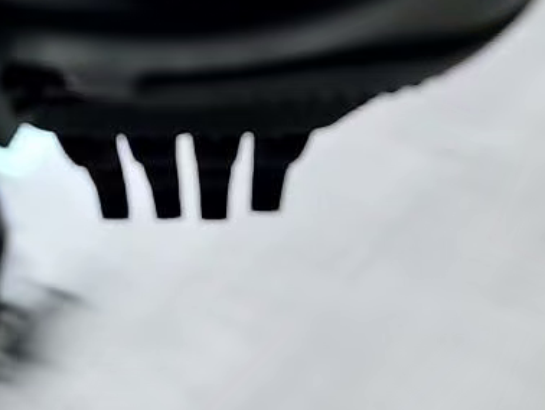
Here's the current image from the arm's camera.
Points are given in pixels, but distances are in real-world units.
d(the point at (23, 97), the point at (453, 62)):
7 cm
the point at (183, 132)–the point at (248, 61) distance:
3 cm
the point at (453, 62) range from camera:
8 cm
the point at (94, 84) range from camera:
6 cm
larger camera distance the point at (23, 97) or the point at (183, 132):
the point at (183, 132)
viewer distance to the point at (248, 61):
6 cm
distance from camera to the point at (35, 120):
7 cm
